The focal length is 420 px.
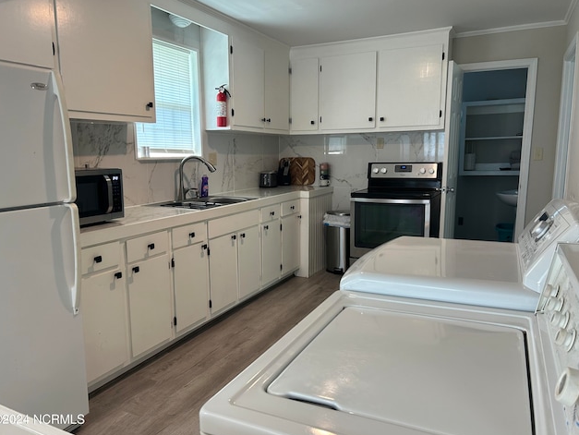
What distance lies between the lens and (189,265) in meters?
2.78

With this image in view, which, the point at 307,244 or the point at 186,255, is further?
the point at 307,244

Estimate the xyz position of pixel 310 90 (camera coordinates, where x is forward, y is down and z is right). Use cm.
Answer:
(442, -132, 22)

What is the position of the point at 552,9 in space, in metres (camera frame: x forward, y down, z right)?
(3.38, -1.65, 2.09)

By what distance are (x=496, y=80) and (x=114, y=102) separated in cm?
481

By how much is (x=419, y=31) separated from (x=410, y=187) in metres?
1.43

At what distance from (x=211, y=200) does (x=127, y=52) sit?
1309 mm

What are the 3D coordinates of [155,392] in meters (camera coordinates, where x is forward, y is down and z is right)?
(2.26, 0.94, -0.71)

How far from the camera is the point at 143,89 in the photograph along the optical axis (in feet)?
8.69

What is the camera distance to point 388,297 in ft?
4.14

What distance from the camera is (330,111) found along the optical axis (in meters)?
4.36

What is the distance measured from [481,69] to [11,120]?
3912 millimetres

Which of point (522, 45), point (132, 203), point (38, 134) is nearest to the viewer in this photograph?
point (38, 134)

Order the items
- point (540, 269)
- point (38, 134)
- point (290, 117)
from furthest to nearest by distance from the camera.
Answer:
point (290, 117)
point (38, 134)
point (540, 269)

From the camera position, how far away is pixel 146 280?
243 centimetres

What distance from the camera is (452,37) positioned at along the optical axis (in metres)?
3.95

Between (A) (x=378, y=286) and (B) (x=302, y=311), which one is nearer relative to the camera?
(A) (x=378, y=286)

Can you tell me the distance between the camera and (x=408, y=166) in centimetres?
419

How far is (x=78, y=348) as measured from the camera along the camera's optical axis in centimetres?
188

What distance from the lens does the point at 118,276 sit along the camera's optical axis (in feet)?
7.36

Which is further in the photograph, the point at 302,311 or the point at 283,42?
the point at 283,42

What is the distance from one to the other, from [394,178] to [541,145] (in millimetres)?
1324

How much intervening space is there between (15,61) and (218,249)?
1.65 metres
